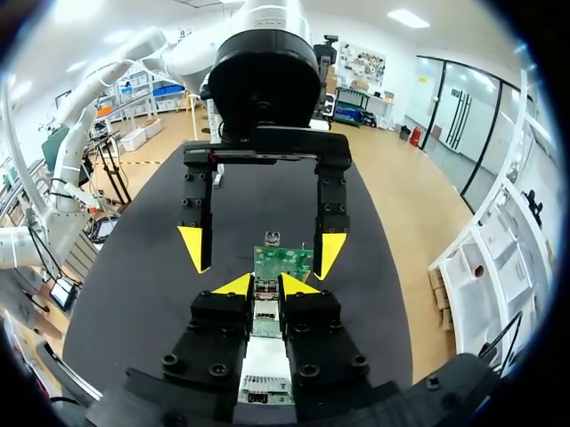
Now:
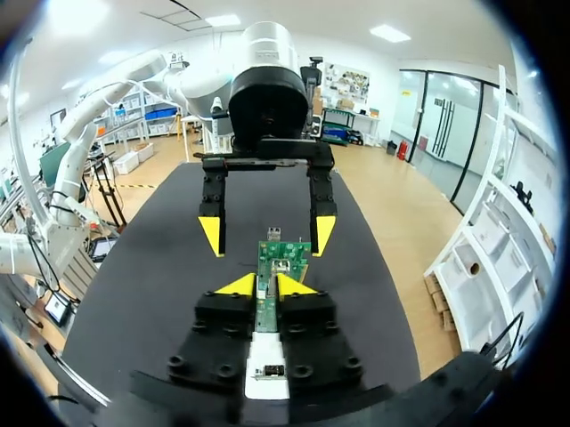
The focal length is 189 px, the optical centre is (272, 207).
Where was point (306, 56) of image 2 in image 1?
[321, 34]
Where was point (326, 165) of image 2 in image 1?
[340, 165]
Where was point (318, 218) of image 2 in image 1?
[324, 235]
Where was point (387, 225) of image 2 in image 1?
[396, 212]
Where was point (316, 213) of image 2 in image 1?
[323, 227]
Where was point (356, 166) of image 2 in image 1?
[368, 149]
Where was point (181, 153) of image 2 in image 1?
[189, 129]
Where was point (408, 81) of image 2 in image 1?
[425, 68]
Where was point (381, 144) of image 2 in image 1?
[394, 128]
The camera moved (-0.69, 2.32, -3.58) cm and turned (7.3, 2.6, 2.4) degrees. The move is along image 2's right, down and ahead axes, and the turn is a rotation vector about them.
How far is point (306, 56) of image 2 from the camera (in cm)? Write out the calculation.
Same point in image 1: (321, 34)
Lens distortion: too large to triangulate
Estimated depth ≈ 303.2 cm
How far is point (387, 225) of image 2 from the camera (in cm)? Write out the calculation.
Same point in image 1: (396, 212)
Lens distortion: too large to triangulate
Estimated depth ≈ 164.1 cm
